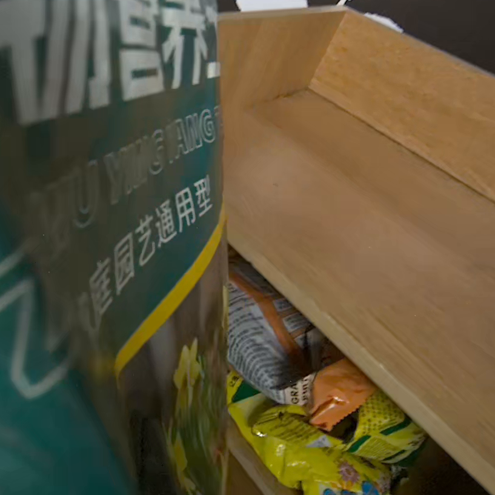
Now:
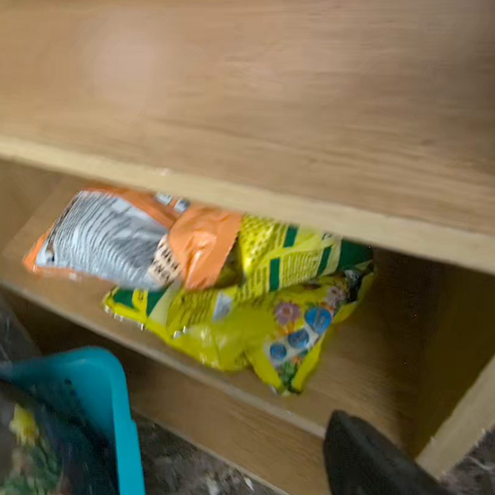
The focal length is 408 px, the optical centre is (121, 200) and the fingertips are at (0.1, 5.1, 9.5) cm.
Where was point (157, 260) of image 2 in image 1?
[296, 387]
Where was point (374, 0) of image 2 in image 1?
out of view
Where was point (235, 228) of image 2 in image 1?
[360, 402]
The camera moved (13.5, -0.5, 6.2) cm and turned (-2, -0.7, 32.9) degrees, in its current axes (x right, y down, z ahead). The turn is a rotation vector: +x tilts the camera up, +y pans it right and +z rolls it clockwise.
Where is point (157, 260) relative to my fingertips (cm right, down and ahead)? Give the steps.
Match in image 1: (296, 387)
Lens distortion: small
Without the rotation = (296, 387) rotated by (2, 0.7, -32.9) degrees = (369, 247)
Shift in x = 369 − 157 = 212 px
Pixels from centre = 369 − 121 = 248 px
Depth = (focal length × move right − pixels from centre × move ahead) ÷ shift = (408 × 13.5 − 248 × 6.2) ÷ 212 = (5508 − 1537.6) ÷ 212 = 3970.4 ÷ 212 = 18.7 cm
Right of the camera ≈ 1.6 cm
Down from the camera ≈ 2.6 cm
From the fingertips = (right, down, depth) − fingertips = (1.6, 2.6, 18.7) − (0.1, 5.1, 9.5) = (1.5, -2.5, 9.2) cm
Between the fingers? no
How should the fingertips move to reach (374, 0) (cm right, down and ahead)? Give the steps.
Match in image 1: out of view, so can't triangulate
Depth by eye ≈ 18.6 cm
Right of the camera ≈ 11.5 cm
Down from the camera ≈ -8.5 cm
From the fingertips = (right, down, depth) − fingertips = (11.5, -8.5, 18.6) − (0.1, 5.1, 9.5) = (11.4, -13.6, 9.1) cm
Between the fingers? no
